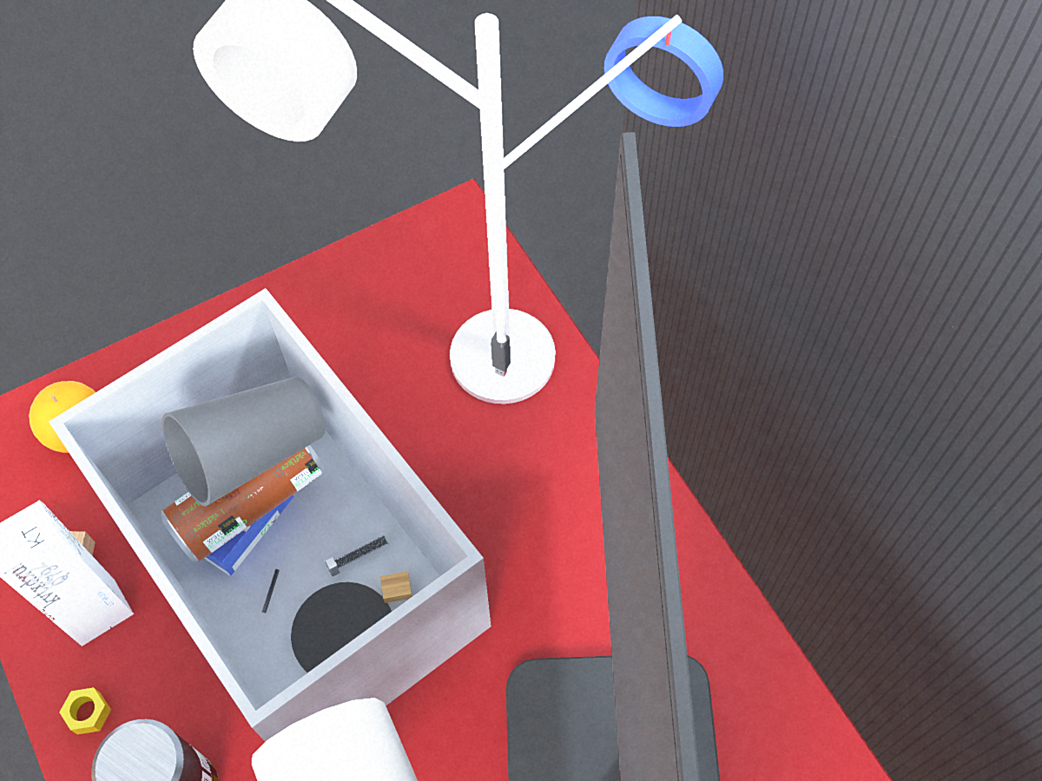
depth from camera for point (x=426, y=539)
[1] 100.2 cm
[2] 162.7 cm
1
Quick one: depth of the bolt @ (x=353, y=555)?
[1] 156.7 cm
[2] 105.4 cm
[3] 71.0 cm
2
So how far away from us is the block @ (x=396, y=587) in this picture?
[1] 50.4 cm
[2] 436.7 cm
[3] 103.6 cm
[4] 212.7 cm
3
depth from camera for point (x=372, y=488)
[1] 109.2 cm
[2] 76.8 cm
1
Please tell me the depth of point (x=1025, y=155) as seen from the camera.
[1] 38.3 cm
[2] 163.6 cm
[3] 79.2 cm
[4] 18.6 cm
3
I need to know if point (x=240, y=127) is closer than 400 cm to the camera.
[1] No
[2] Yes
2
